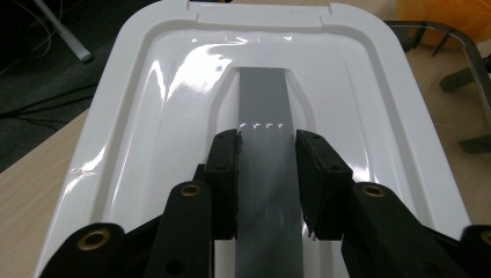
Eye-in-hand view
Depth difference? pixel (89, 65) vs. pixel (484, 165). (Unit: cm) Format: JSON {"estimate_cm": 117}
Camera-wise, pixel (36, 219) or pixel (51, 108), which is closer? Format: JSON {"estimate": "pixel (36, 219)"}
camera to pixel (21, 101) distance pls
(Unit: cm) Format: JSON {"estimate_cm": 136}
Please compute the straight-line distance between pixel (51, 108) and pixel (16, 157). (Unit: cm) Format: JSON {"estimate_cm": 29}
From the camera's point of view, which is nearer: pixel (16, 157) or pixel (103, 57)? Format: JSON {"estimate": "pixel (16, 157)"}
